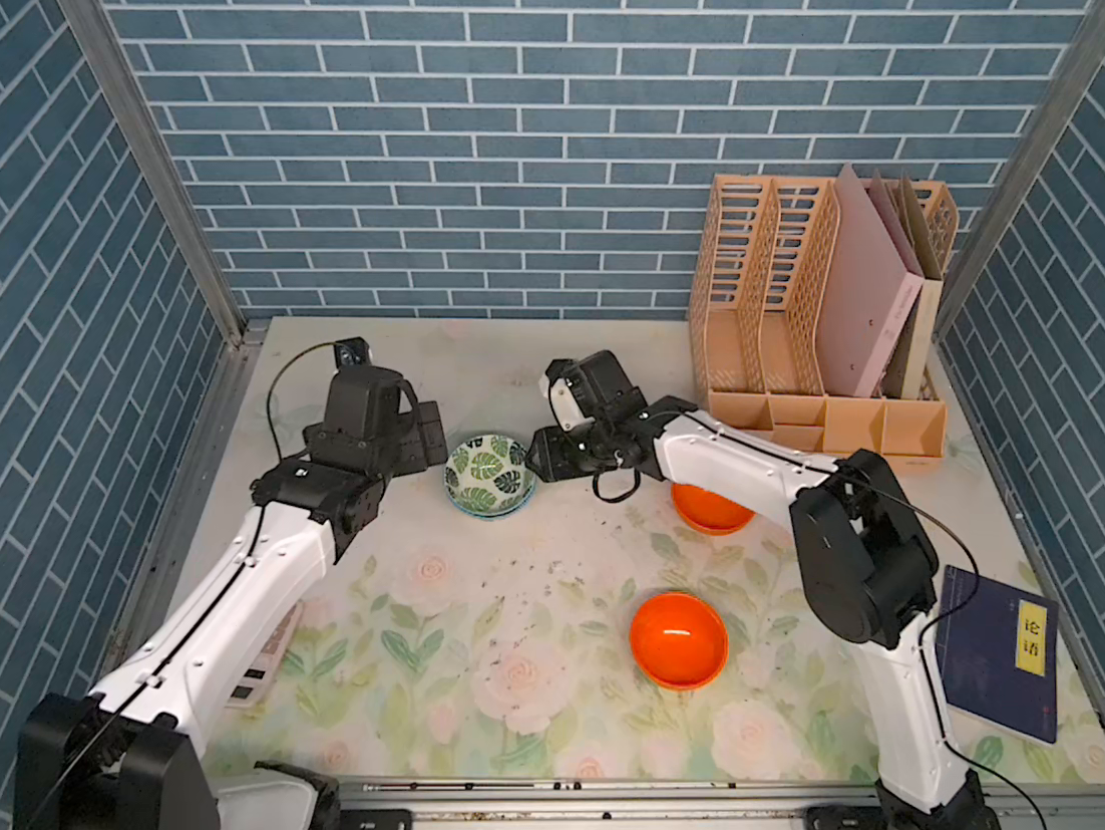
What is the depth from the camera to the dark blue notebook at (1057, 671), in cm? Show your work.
Opposite edges: (1057, 602), (1057, 740)
Actual size ≈ 16.8 cm
Size in the image = 740 - 602 = 138 px
Focal length ≈ 740 px
Distance = focal length × actual size / size in the image = 740 × 16.8 / 138 = 90.1 cm
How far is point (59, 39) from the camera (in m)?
0.845
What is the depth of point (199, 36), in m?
0.902
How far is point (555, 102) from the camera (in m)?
0.967
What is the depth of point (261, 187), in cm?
106.9
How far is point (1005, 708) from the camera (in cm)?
83.6
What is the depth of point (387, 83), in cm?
94.9
